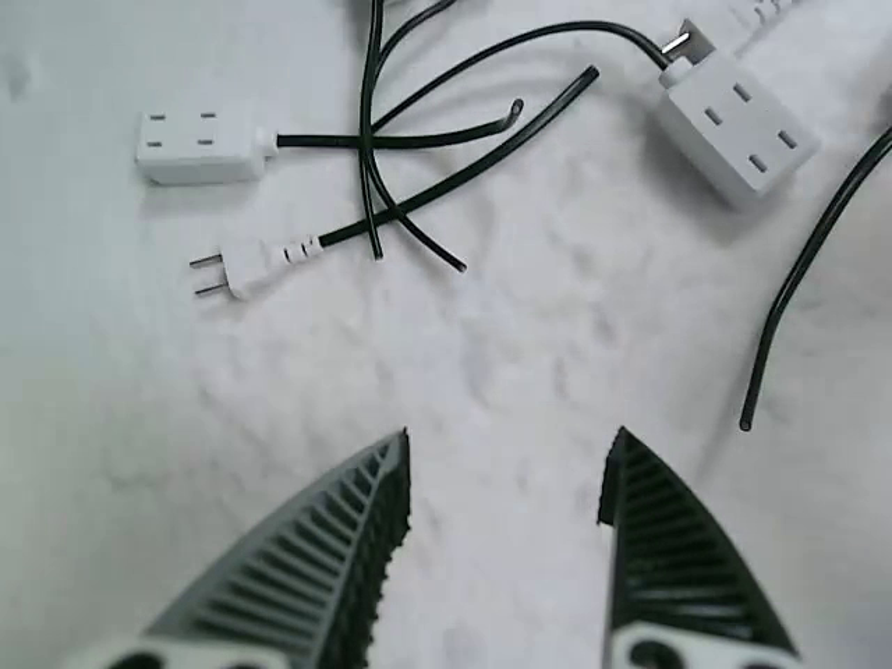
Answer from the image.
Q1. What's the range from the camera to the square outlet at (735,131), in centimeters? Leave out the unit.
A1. 21

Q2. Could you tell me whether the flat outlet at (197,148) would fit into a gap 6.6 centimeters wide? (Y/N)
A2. Y

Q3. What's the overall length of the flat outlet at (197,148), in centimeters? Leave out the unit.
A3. 5

